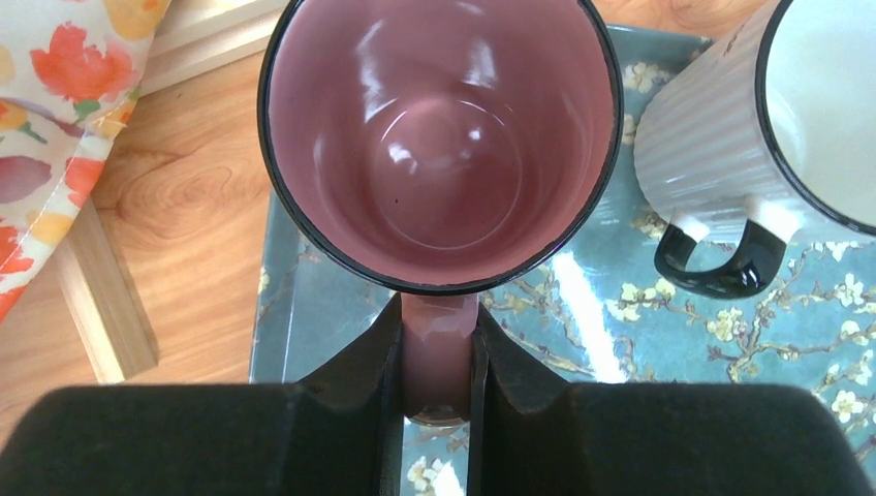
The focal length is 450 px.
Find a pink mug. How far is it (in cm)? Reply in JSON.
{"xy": [442, 114], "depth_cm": 14.0}
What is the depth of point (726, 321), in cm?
22.1
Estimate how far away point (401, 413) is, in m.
0.11
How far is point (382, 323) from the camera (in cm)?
11.4
